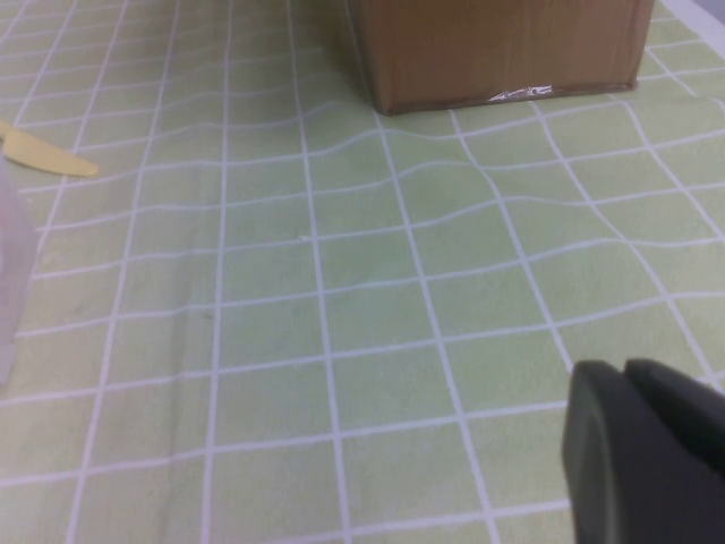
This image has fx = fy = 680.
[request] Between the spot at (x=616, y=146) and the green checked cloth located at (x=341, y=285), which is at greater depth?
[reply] The spot at (x=616, y=146).
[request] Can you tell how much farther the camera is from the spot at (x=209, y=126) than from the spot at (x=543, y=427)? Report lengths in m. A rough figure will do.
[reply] 0.19 metres.
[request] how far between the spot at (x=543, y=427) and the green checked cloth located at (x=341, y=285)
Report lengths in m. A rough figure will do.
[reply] 0.12 metres.
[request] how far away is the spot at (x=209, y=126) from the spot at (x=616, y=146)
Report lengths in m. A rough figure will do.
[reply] 0.25 metres.
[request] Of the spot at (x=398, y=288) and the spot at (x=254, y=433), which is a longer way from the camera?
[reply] The spot at (x=398, y=288).
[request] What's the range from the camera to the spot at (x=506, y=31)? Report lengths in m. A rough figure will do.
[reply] 0.40 metres.
